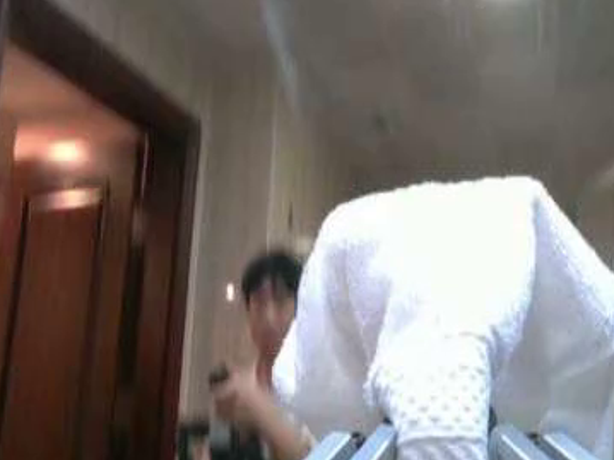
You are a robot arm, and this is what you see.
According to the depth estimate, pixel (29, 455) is 2.1 metres from the camera.
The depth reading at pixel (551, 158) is 2.6 metres.
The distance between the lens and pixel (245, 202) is 2.1 metres.
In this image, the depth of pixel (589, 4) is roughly 1.7 metres.
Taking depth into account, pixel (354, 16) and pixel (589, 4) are 0.8 metres apart.
